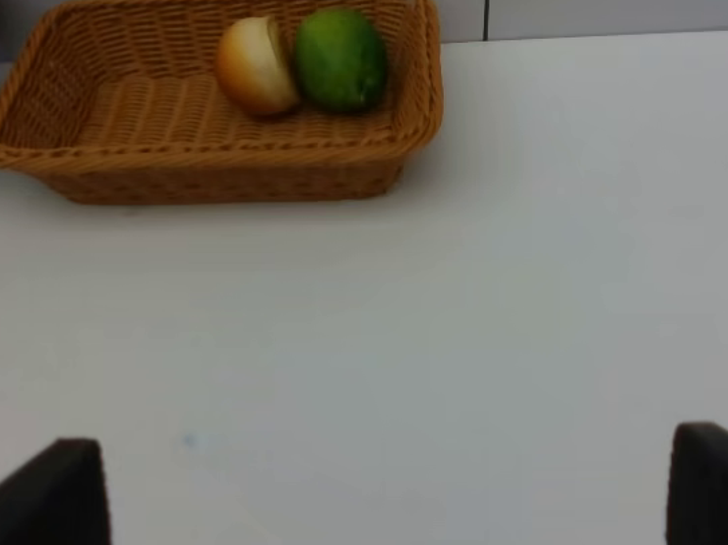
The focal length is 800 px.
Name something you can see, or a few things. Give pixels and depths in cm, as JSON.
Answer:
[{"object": "tan basket", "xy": [199, 168], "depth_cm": 46.2}]

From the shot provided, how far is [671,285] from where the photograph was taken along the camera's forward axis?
44.6 centimetres

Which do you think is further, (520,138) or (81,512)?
(520,138)

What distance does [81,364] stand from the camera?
438 millimetres

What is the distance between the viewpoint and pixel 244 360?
0.43m

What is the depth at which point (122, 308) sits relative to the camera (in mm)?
465

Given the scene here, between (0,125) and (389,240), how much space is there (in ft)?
0.80

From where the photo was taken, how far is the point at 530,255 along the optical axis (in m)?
0.47

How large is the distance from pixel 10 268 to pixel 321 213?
0.19 meters

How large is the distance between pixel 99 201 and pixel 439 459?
27.8 centimetres

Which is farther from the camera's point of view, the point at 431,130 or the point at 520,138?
the point at 520,138

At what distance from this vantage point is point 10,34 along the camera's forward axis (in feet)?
2.08

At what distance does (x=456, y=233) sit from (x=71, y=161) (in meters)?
0.23

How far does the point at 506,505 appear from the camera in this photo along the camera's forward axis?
36.6cm

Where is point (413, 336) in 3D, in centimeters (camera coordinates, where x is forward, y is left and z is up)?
(43.5, -2.7, -3.5)

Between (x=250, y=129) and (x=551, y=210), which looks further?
(x=250, y=129)

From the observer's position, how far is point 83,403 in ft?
1.38

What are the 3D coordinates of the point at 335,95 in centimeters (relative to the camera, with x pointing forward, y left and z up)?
(53.0, 1.9, 11.6)
